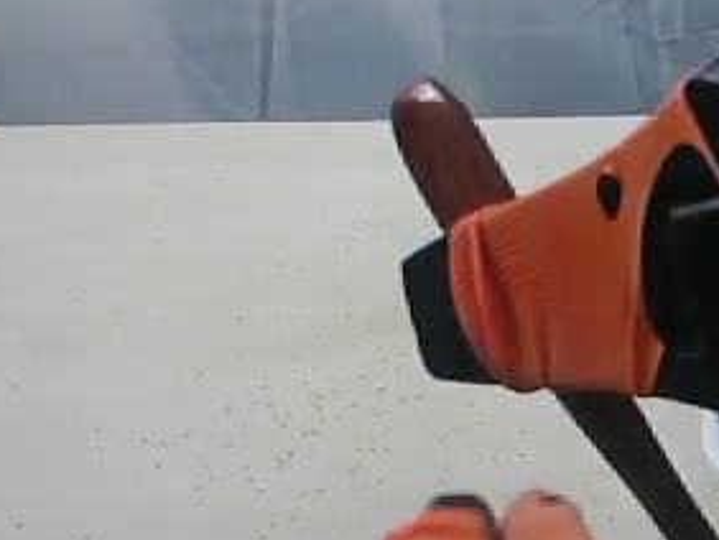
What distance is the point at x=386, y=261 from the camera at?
Approx. 59.3 cm.

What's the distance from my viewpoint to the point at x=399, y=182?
Approx. 66.8 cm.

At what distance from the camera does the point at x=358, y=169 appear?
Approx. 68.4 cm.

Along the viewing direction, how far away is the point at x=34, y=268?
Approx. 61.7 cm.

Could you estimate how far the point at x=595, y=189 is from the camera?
Approx. 17.2 cm.

